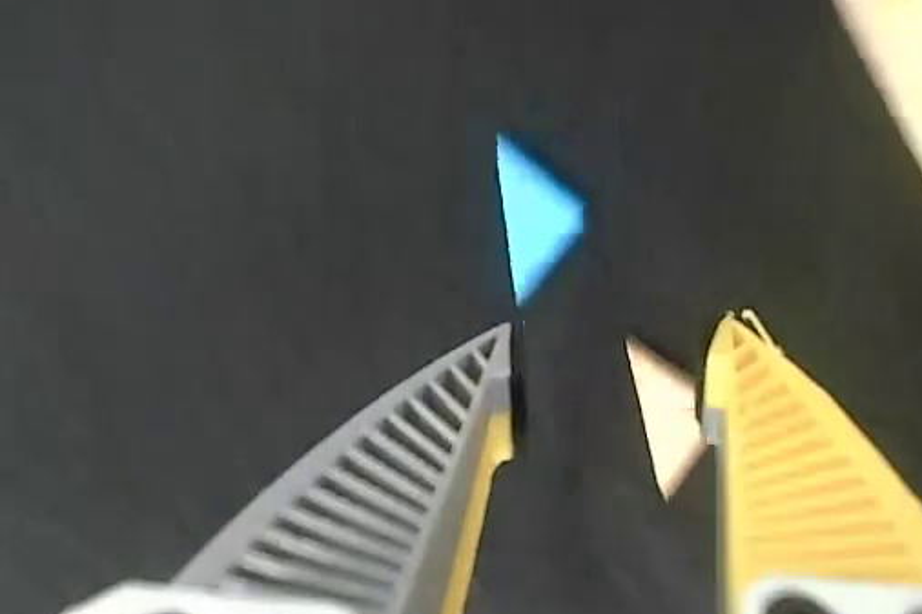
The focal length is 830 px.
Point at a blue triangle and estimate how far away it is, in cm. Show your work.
Pixel: (540, 221)
Opposite edges: (505, 220), (584, 210)
Apparent size = √((584 − 505)² + (220 − 210)²) = 80 px
Actual size ≈ 2.4 cm
Depth = focal length × actual size / apparent size = 830 × 2.4 / 80 = 24.9 cm
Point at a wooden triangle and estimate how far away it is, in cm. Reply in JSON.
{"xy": [664, 410], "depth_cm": 25.6}
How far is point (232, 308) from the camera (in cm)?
27.4
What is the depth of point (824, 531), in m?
0.087
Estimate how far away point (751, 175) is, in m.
0.237
